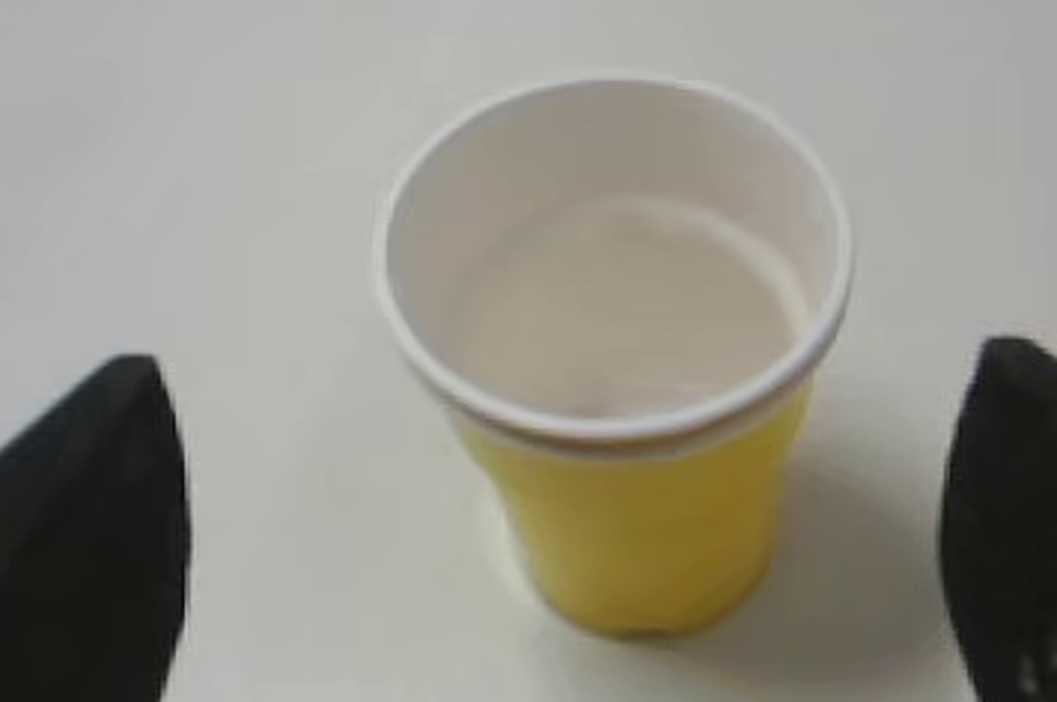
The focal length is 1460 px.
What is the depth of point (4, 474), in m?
0.10
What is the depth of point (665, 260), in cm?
25.1
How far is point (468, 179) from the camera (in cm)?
23.1
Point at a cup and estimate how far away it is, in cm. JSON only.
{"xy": [617, 254], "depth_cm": 25.2}
